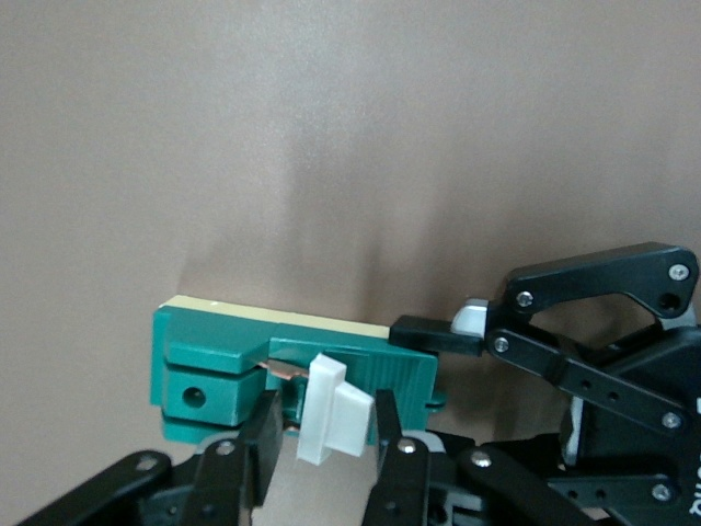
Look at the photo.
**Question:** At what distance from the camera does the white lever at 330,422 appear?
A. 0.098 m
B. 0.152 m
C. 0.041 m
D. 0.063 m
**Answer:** B

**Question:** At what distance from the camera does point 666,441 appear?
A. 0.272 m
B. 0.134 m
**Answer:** B

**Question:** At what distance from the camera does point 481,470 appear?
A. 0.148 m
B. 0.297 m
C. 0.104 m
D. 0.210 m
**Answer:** C

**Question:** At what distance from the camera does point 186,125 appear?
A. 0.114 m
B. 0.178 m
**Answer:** B

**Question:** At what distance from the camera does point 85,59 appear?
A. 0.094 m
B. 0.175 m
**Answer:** B

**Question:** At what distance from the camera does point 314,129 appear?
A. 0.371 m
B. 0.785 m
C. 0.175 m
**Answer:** C

